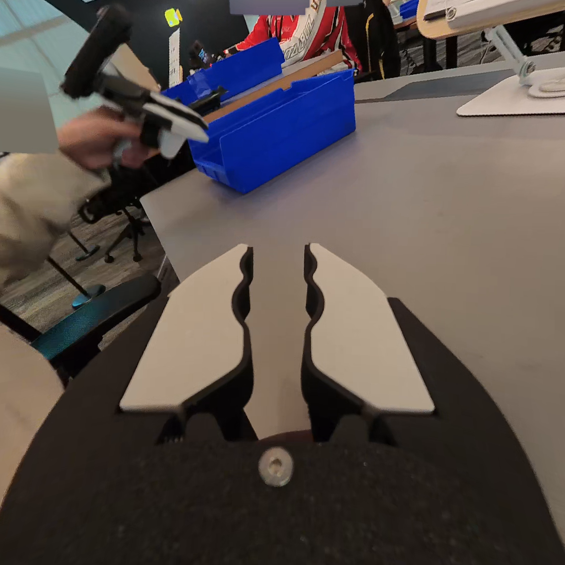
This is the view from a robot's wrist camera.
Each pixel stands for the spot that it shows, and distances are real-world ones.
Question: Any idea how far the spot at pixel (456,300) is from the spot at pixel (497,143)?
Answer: around 26.4 centimeters

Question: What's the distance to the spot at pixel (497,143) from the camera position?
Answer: around 34.2 centimeters

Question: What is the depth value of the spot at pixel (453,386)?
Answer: around 6.9 centimeters

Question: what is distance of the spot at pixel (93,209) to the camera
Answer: around 206.2 centimeters

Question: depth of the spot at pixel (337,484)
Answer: around 4.9 centimeters

